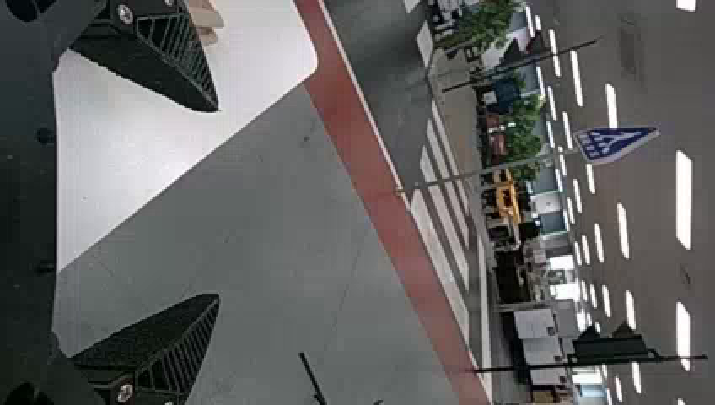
- Which would the camera see as farther away: the spot at pixel 365,237 or the spot at pixel 584,387?
- The spot at pixel 584,387
- depth from camera for the spot at pixel 666,274
- 5.12 m
- How far into the scene is the spot at pixel 400,385, counting from the camera?
- 2.62 m
- By what amount is the spot at pixel 602,296 deeper than the spot at pixel 368,49?
- 4.86 m
- depth of the spot at pixel 410,159
- 4.25 m
- How far is the spot at pixel 400,385 to the spot at pixel 584,387?
- 7.18 m
- How distant is the spot at pixel 666,274 from the spot at pixel 410,159?
- 4.13 m
